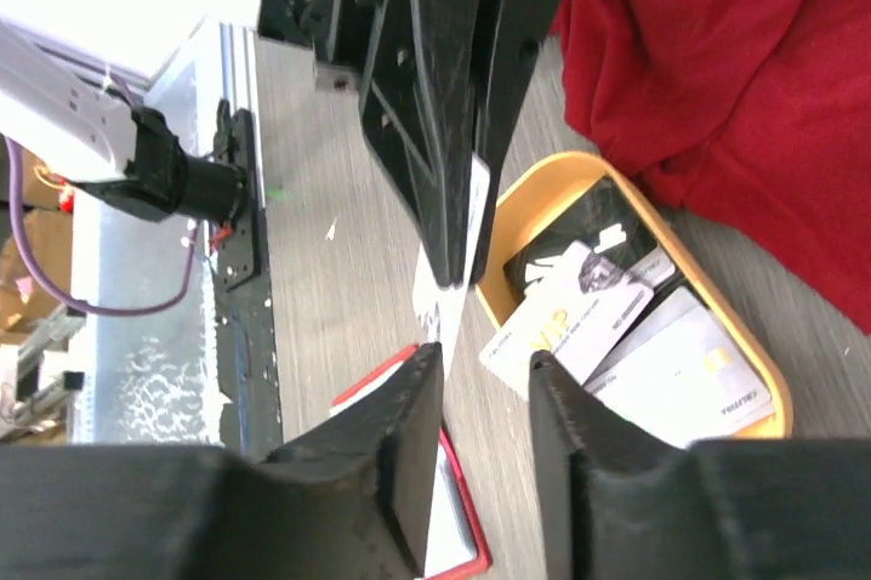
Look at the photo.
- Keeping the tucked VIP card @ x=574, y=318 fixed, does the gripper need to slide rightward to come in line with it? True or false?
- True
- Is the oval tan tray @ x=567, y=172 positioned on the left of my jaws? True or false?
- False
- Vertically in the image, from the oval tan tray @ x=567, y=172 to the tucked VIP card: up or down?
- Down
